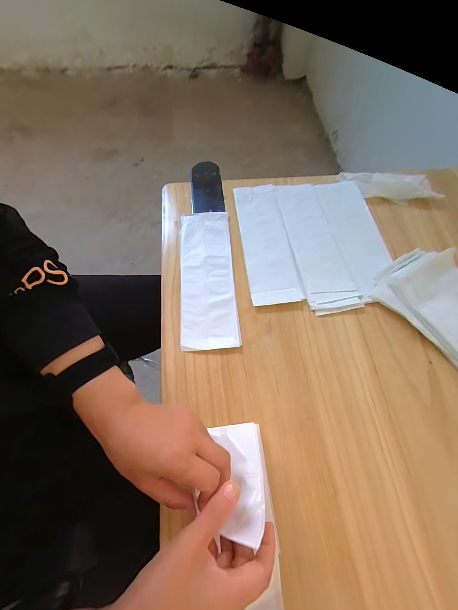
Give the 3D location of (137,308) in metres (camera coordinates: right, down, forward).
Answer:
(-0.172, 0.007, 0.442)

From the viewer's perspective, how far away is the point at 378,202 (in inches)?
18.53

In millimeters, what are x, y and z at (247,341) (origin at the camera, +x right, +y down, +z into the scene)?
(28, 54, 346)

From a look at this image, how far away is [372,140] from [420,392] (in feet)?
4.093

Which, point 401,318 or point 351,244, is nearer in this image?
point 401,318

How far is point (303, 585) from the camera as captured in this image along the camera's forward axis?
0.814ft

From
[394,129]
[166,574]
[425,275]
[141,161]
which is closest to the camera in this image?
[166,574]

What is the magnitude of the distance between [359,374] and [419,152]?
1.313 meters

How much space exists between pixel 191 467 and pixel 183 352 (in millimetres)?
154

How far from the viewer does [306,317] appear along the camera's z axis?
365mm

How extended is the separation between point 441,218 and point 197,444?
0.583 m

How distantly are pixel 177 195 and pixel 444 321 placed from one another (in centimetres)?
49.1

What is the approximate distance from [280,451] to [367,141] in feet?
4.573

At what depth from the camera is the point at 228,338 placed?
1.125 feet

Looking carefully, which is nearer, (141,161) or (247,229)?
(247,229)

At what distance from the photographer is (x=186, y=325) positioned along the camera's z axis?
348 millimetres

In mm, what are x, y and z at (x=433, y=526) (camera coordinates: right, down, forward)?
(237, 257, 271)

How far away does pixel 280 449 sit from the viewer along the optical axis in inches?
11.65

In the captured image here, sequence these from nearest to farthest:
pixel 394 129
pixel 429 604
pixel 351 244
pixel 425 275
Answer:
pixel 429 604, pixel 425 275, pixel 351 244, pixel 394 129

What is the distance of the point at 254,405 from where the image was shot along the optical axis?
12.44 inches

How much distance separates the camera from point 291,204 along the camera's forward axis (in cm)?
45.2

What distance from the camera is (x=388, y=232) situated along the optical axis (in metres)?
0.475
